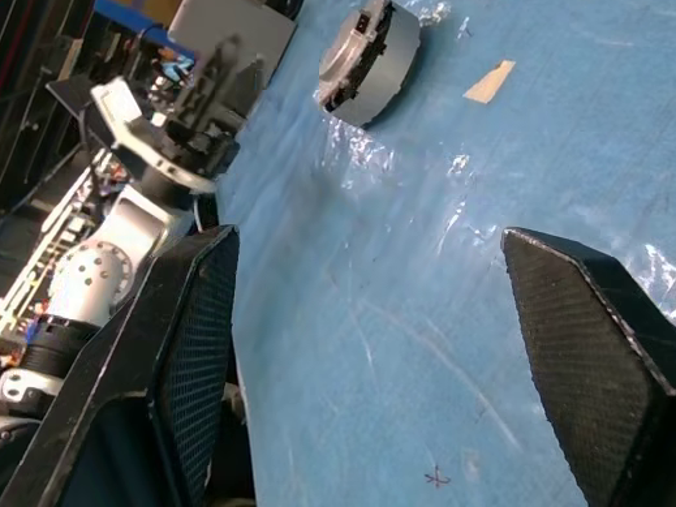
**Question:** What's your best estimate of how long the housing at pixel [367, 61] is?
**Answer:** Approximately 9 cm

